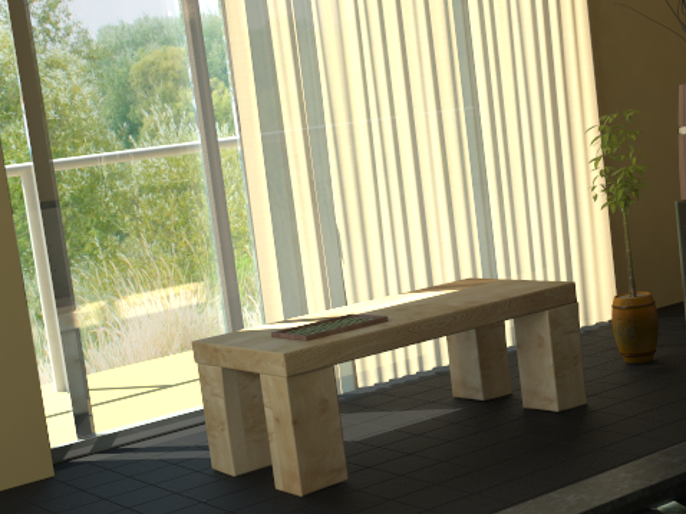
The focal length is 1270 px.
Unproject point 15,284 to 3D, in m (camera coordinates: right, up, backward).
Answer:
(-1.02, -0.09, -3.97)

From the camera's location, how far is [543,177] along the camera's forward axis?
17.1ft

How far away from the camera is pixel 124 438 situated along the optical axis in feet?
14.3

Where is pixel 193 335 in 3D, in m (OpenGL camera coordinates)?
(-0.53, -0.28, -4.52)

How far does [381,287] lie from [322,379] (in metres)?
1.30

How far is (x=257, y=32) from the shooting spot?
14.5ft

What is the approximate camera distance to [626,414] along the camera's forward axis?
389cm

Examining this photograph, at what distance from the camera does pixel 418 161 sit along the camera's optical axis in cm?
482

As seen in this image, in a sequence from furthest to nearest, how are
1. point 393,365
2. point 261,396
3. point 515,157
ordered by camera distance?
point 515,157 > point 393,365 > point 261,396

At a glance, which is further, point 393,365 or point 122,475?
point 393,365

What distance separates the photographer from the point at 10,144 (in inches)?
163

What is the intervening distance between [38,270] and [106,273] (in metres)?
0.24

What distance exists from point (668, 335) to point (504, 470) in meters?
1.81

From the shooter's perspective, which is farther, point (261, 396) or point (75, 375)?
point (75, 375)

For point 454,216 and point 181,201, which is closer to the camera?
point 181,201

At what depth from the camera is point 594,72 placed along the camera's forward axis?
5426 millimetres

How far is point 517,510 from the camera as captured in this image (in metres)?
2.85

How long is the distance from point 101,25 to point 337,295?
1252mm

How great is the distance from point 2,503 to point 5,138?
116 centimetres

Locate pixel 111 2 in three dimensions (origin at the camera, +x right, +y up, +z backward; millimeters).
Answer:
(-781, 858, -4331)

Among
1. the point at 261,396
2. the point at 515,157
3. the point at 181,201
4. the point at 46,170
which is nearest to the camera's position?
the point at 261,396

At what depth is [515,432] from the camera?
3.84 meters

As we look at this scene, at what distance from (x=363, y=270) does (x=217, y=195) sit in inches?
23.9
